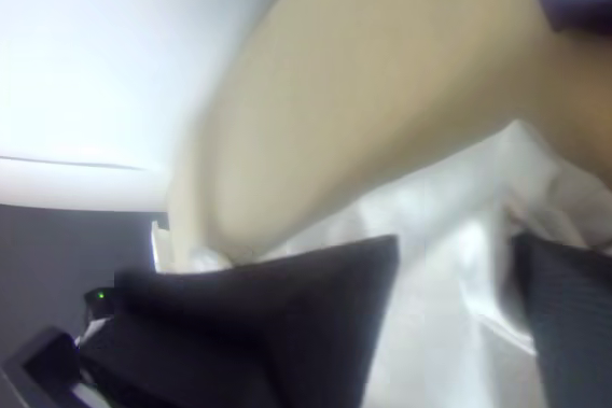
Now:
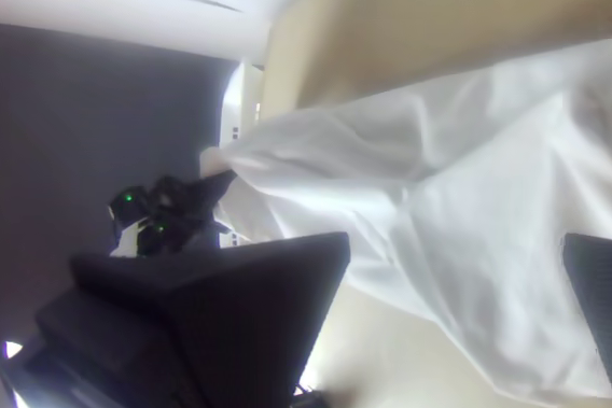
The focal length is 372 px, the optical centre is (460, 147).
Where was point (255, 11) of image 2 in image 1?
[158, 166]
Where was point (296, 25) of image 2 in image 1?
[175, 190]
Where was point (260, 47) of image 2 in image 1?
[176, 196]
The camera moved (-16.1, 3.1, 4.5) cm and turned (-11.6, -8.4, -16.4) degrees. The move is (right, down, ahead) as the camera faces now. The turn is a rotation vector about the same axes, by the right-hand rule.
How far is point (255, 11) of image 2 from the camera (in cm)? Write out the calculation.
In image 1: (158, 166)
Lens distortion: too large to triangulate
Depth by eye ≈ 97.3 cm
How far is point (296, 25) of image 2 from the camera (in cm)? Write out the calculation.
In image 1: (175, 190)
Lens distortion: too large to triangulate
Depth by eye ≈ 56.7 cm
